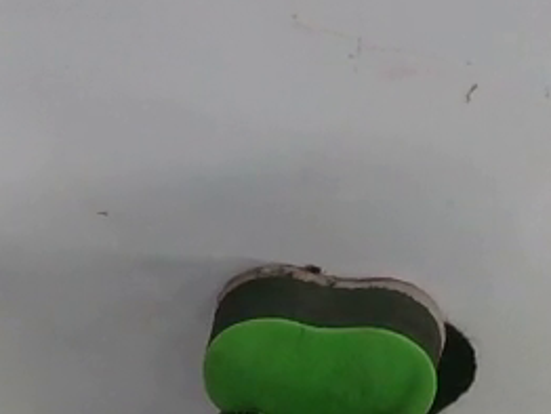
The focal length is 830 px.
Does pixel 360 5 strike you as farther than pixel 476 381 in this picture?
No

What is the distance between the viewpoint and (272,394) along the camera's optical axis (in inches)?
4.97

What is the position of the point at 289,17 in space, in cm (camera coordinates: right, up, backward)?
(0.2, 2.4, -10.9)

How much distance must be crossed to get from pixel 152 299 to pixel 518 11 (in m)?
0.073

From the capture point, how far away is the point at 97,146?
122 mm

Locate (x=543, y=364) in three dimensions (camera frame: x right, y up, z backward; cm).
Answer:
(4.6, -2.7, -13.4)

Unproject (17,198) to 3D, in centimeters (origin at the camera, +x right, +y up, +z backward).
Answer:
(-3.8, 0.1, -12.9)

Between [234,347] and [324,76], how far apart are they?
0.043m

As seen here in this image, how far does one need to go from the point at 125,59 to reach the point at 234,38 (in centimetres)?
1.5

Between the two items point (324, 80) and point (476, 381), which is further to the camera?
point (476, 381)

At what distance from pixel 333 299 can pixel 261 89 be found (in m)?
0.033

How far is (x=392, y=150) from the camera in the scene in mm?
116

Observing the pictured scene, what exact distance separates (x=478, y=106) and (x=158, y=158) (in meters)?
0.046

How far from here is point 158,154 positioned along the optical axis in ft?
0.400

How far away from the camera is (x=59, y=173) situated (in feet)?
0.412

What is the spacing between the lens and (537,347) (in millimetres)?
132

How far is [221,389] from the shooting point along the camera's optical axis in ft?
0.419

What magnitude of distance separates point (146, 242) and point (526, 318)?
0.062m

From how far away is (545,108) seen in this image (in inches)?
4.32

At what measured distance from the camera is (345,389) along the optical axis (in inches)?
4.89
